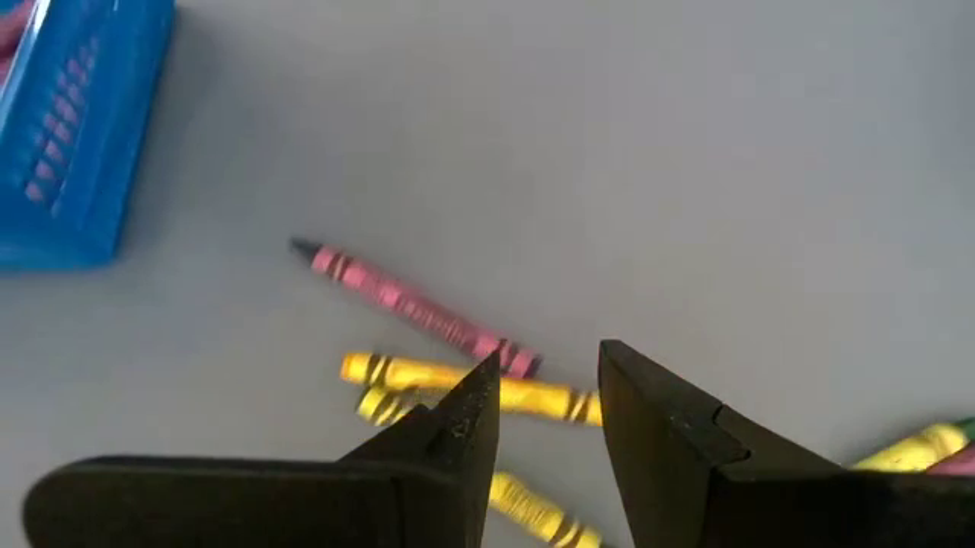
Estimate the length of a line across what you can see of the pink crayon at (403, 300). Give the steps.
Physical span ~ 9.4 cm
Endpoints: (291, 241), (535, 371)
Span in the image = sqrt((535 - 291)**2 + (371 - 241)**2) = 276 px
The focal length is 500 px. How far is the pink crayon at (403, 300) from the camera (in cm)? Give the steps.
Distance from the camera = focal length * physical span / span in the image = 500 * 9.4 / 276 = 17.0 cm
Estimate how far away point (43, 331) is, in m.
0.160
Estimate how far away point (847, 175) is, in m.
0.178
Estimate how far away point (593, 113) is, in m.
0.188
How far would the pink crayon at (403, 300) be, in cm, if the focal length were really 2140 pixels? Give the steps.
Distance from the camera = focal length * physical span / span in the image = 2140 * 9.4 / 276 = 72.9 cm
